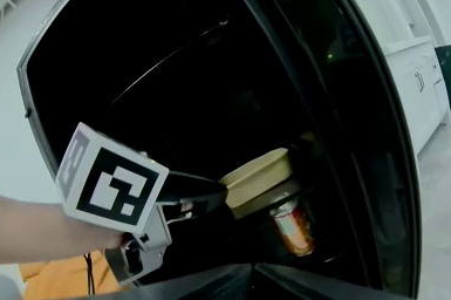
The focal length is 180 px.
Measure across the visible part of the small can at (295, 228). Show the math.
True size ~ 5.4 cm
Endpoints: (281, 236), (307, 223)
Size in pixels = sqrt((307 - 281)**2 + (236 - 223)**2) = 29 px
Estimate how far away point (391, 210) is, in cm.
12.5
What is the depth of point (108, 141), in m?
0.112
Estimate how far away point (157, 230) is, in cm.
16.2
